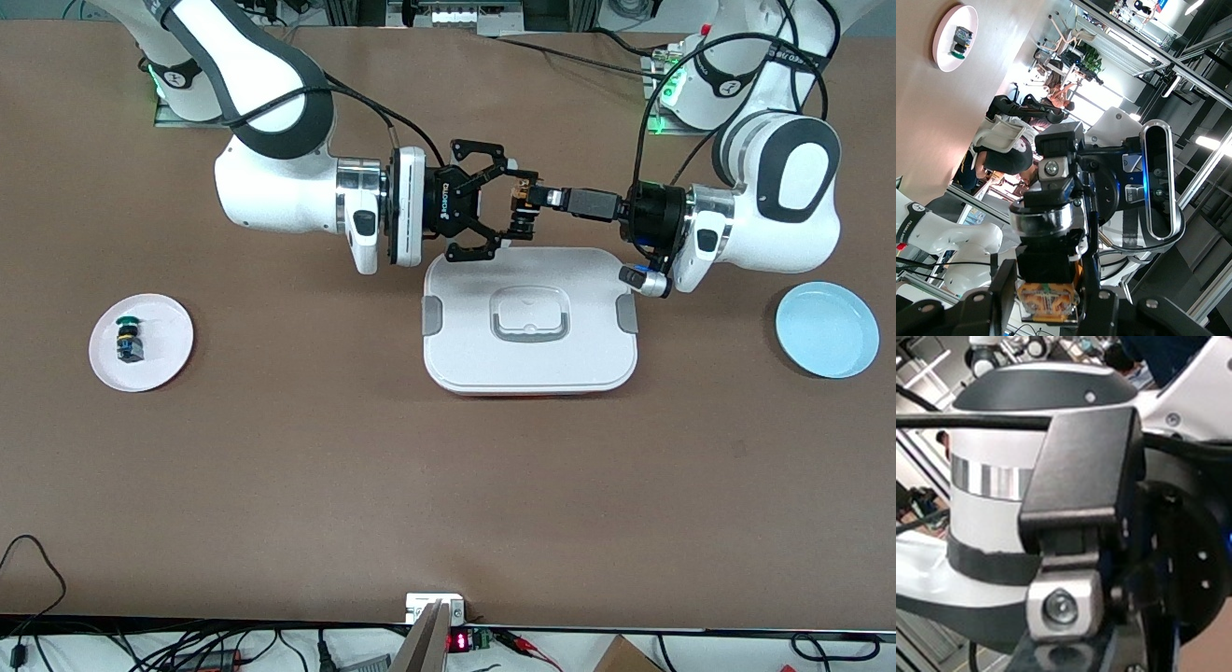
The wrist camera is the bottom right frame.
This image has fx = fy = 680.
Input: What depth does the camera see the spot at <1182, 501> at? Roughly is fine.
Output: around 23 centimeters
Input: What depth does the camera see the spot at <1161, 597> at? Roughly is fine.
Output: around 21 centimeters
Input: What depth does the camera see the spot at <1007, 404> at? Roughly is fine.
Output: around 29 centimeters
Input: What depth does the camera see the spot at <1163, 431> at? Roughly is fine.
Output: around 26 centimeters
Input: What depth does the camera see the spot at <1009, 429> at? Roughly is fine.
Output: around 26 centimeters
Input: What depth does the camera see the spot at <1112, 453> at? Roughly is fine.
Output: around 18 centimeters
